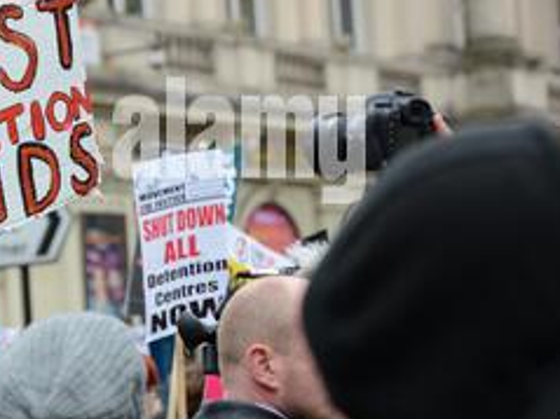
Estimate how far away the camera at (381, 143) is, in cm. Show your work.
Edges: (312, 161), (433, 108)
True size ≈ 26.1 cm
Size in the image = √((433 - 312)² + (161 - 108)²) = 132 px
Focal length ≈ 2310 px
Depth = focal length · true size / size in the image = 2310 · 26.1 / 132 = 456.8 cm
